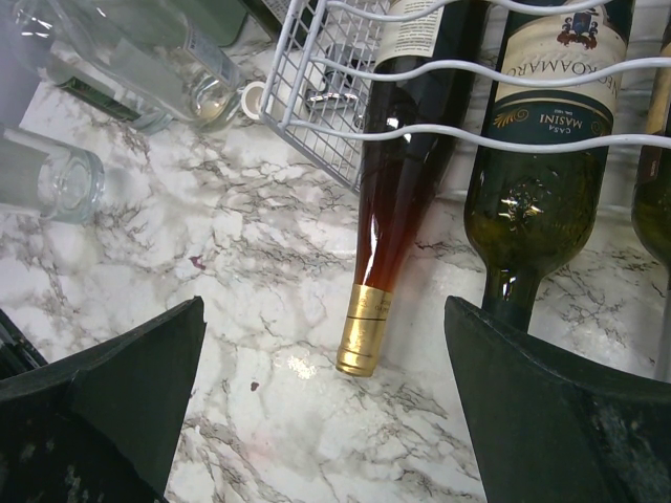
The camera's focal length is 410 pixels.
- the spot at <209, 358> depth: 0.40 metres.
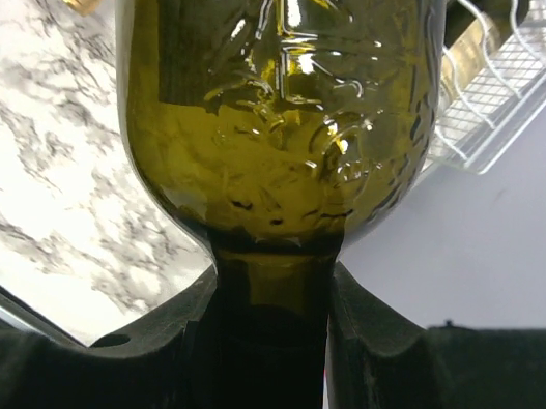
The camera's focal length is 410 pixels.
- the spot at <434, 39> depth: 0.08 metres.
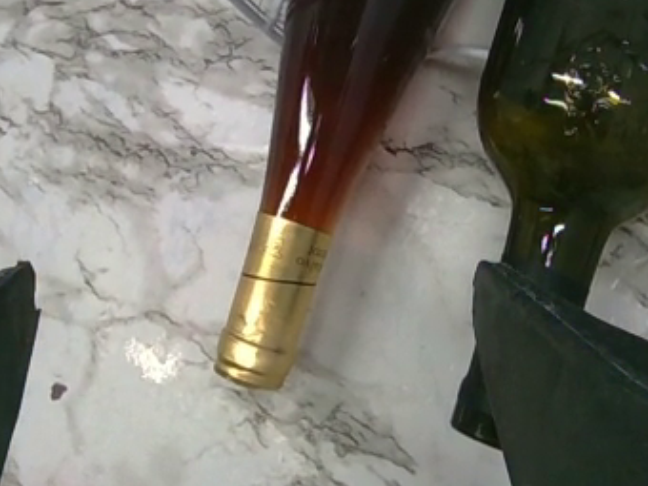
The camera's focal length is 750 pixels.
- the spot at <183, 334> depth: 0.33 metres.
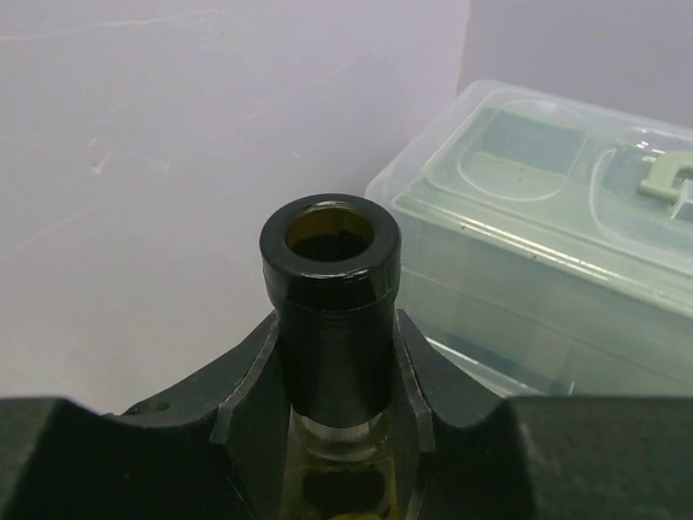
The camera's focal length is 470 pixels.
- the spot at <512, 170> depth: 0.28 metres.
